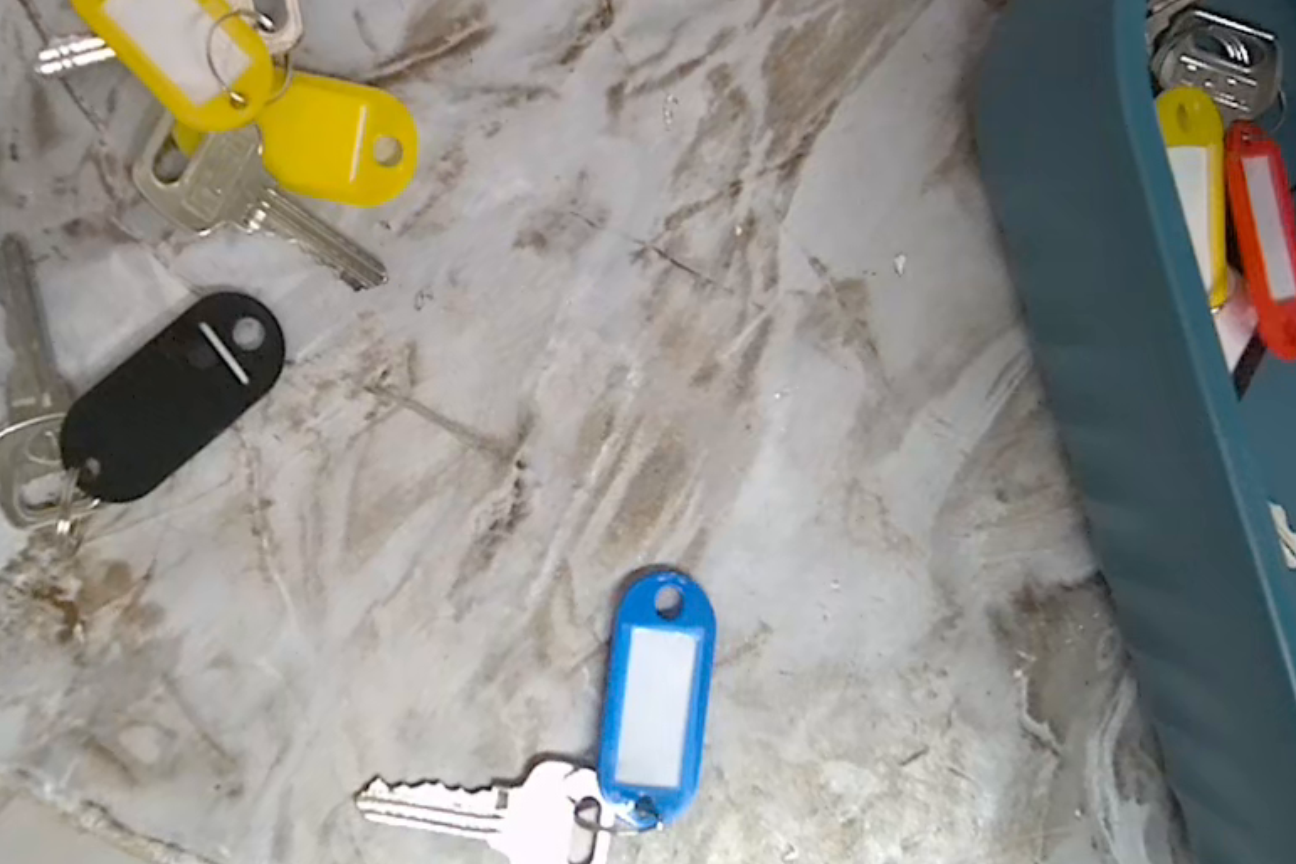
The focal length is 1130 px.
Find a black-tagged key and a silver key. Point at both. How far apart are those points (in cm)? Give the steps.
Black-tagged key: at (170, 399), depth ~ 22.2 cm
Silver key: at (528, 819), depth ~ 23.4 cm
Gap across the image ~ 10.7 cm
Depth gap = 23.4 - 22.2 = 1.2 cm
Total distance = sqrt(gap across the image**2 + depth gap**2) = sqrt(10.7**2 + 1.2**2) = 10.8 cm
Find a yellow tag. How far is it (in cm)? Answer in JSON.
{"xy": [182, 34], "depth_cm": 21.7}
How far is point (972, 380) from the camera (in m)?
0.246
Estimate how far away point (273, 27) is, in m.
0.224
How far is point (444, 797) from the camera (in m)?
0.231
